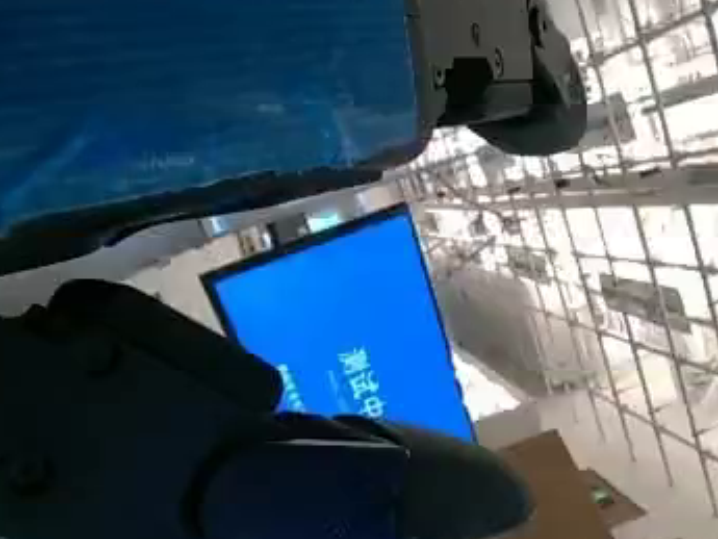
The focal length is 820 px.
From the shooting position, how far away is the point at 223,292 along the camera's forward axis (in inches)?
55.18

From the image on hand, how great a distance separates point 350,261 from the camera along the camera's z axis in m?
1.446

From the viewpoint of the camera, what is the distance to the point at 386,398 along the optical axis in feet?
4.933

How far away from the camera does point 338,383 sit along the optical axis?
4.847 ft

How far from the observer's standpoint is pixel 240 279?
1402 millimetres
